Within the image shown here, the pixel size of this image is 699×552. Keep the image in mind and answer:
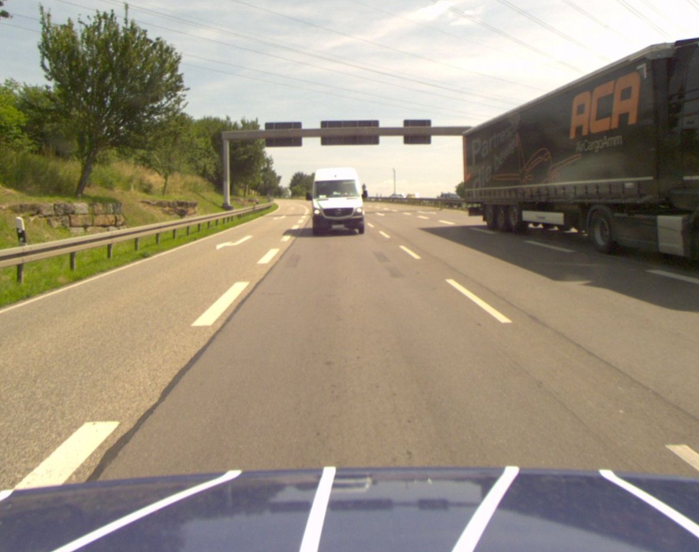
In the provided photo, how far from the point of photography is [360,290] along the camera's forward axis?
9.31m

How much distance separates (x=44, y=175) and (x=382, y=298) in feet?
56.1

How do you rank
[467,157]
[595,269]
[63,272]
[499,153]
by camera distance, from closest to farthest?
[595,269] → [63,272] → [499,153] → [467,157]

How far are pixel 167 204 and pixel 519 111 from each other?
18522mm

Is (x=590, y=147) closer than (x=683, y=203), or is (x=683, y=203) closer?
(x=683, y=203)

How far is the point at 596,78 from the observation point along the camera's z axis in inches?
446

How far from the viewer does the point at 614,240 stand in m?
11.4

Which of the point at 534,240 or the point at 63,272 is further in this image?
the point at 534,240

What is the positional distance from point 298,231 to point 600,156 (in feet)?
46.1

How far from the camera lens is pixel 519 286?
933 centimetres

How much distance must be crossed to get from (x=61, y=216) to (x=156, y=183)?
17780 mm

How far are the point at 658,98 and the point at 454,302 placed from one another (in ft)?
17.5

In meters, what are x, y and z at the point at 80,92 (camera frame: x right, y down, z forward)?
(-9.25, -6.26, 17.47)

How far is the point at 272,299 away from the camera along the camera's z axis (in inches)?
346

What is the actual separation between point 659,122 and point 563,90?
12.7 ft

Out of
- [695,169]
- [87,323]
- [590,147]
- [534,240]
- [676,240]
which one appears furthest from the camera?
[534,240]

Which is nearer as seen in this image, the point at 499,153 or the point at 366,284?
the point at 366,284

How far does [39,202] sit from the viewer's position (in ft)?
53.1

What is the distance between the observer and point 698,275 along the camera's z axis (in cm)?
974

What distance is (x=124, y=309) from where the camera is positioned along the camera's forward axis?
8.24 metres

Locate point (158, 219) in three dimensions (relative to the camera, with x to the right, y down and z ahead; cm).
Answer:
(-926, -277, 2554)

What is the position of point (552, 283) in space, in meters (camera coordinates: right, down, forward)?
(3.46, 0.09, 9.52)

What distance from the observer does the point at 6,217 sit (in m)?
14.7
